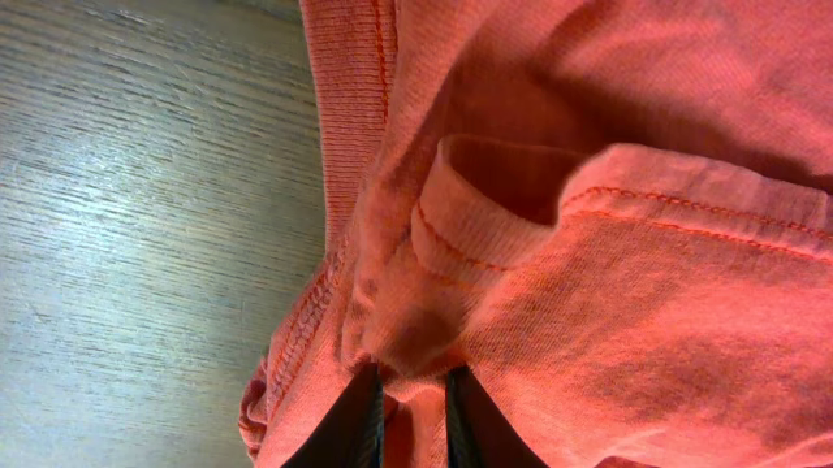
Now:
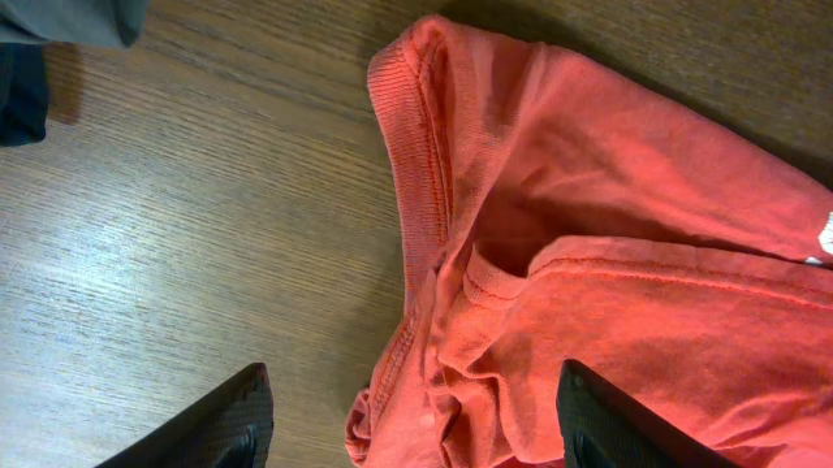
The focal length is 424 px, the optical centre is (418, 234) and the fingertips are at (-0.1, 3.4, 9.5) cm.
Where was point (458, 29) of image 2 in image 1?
out of view
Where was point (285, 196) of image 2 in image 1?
[205, 160]
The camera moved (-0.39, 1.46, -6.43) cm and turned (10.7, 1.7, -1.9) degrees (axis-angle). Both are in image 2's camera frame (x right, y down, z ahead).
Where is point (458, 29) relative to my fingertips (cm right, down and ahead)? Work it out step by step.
In image 1: out of view, so can't triangulate
Depth by eye: about 13.3 cm
Right of the camera = (x - centre x) * depth / focal length = (458 - 418) * 13.3 / 424 = 1.3 cm
Down from the camera = (y - centre y) * depth / focal length = (29 - 234) * 13.3 / 424 = -6.4 cm
From the fingertips = (right, down, depth) - fingertips = (1.3, -6.4, 13.3) - (-0.1, 3.4, 9.5) = (1.4, -9.8, 3.8) cm
Between the fingers? no
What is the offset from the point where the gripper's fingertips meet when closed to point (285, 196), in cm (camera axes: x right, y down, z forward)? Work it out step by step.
In image 1: (205, 160)
Lens distortion: small
With the camera's turn undone = (205, 160) rotated by (-10.7, -1.7, 1.9) degrees = (194, 232)
Shift in x = 194 - 285 = -91 px
Pixels from centre = 194 - 418 = -224 px
Depth = (focal length * move right - pixels from centre * move ahead) / shift = (424 * (-0.39) - (-224) * (-6.43)) / (-91) = (-165.36 - 1440.32) / (-91) = -1605.68 / (-91) = 17.6 cm
Right of the camera = (x - centre x) * depth / focal length = (285 - 418) * 17.6 / 424 = -5.5 cm
Down from the camera = (y - centre y) * depth / focal length = (196 - 234) * 17.6 / 424 = -1.6 cm
From the fingertips = (right, down, depth) - fingertips = (-5.5, -1.6, 17.6) - (-0.1, 3.4, 9.5) = (-5.4, -5.0, 8.1) cm
Between the fingers? no
